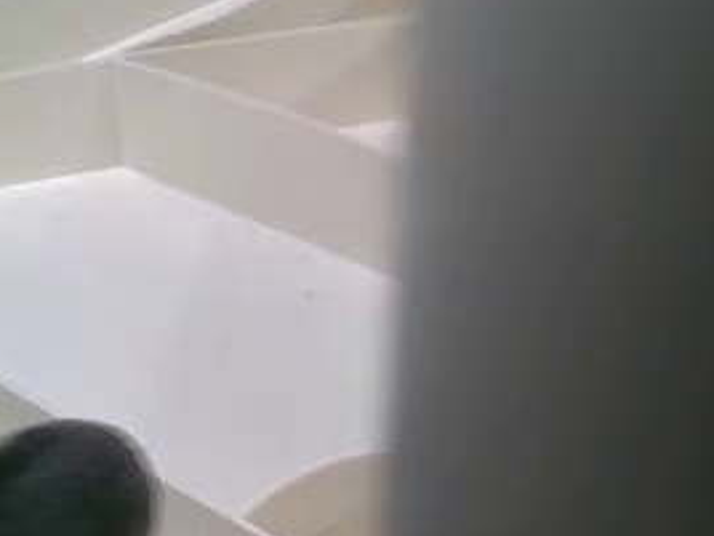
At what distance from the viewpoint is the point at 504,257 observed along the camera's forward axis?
84 mm

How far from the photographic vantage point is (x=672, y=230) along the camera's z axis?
80mm

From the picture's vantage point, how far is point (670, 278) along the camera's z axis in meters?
0.080

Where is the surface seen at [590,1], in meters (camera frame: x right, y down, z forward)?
(0.018, -0.021, 0.085)

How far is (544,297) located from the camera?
0.270 ft

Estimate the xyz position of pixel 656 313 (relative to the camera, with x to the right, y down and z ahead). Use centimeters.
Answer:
(2.2, 0.4, 8.0)

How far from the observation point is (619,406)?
0.271 feet

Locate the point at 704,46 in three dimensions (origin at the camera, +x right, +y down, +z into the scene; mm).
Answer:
(24, -15, 75)

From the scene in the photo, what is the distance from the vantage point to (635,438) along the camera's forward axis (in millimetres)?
84

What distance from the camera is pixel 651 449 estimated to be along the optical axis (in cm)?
8.5

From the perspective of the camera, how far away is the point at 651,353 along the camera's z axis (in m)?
0.081

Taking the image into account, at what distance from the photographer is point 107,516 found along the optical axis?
83mm
